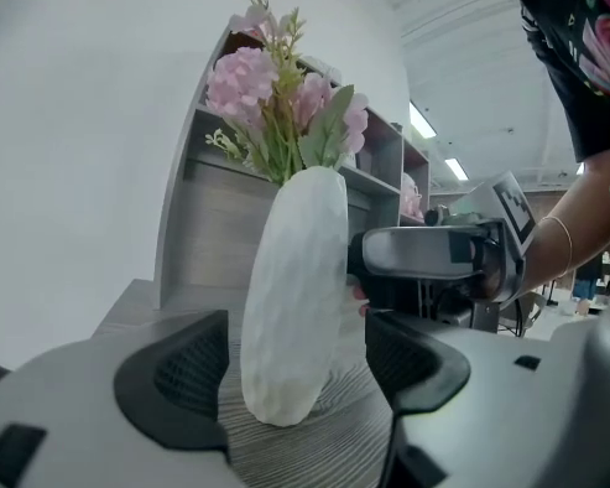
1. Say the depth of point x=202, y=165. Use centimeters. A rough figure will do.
Roughly 39 cm.
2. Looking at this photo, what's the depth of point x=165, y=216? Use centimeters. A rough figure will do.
The depth is 28 cm.
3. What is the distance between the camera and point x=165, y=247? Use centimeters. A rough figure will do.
Approximately 30 cm.
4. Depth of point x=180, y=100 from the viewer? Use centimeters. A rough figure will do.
That's 32 cm.
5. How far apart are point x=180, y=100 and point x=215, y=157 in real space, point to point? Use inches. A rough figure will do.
They're about 7 in apart.
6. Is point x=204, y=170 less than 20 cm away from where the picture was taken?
Nope
